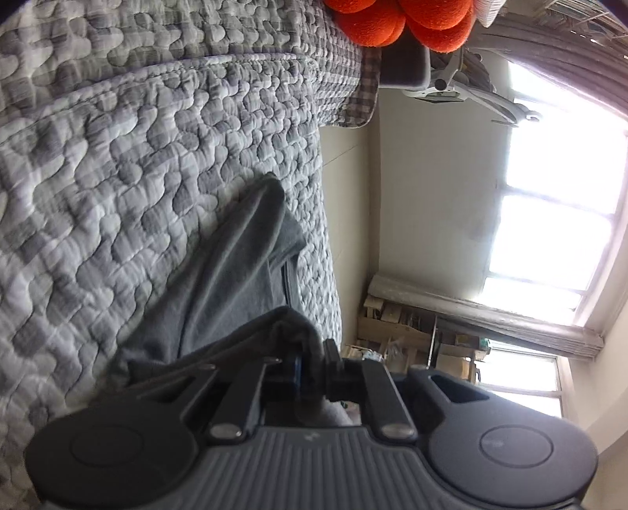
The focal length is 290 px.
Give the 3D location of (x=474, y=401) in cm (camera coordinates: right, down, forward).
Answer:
(4.8, 3.7, 7.1)

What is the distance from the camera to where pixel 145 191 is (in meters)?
0.144

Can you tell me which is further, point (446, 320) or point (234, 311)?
point (446, 320)

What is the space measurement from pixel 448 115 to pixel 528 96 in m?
0.681

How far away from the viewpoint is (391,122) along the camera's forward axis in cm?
192.6

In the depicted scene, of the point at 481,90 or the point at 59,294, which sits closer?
the point at 59,294

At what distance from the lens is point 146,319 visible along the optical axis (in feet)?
0.529

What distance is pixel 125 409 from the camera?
0.204 feet

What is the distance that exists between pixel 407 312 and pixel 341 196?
1.377m

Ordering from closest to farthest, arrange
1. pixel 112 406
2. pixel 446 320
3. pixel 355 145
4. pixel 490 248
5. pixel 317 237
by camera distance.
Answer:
pixel 112 406
pixel 317 237
pixel 355 145
pixel 490 248
pixel 446 320

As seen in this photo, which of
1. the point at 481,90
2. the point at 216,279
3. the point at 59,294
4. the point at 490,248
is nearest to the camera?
the point at 59,294

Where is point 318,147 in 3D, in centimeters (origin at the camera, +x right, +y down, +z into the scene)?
(1.0, -15.8, 33.4)

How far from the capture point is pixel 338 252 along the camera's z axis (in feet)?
6.026

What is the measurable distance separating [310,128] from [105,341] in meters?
0.290

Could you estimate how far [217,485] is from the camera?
4.4 cm

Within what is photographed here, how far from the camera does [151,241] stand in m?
0.156

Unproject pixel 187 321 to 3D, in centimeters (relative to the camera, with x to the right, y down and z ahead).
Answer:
(-8.4, 3.0, 18.7)

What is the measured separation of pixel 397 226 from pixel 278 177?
227.9cm

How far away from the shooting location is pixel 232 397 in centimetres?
7.5

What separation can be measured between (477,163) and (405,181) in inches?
23.76

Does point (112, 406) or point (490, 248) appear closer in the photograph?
point (112, 406)

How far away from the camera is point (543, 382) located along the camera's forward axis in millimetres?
2081

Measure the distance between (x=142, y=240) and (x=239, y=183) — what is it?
101mm
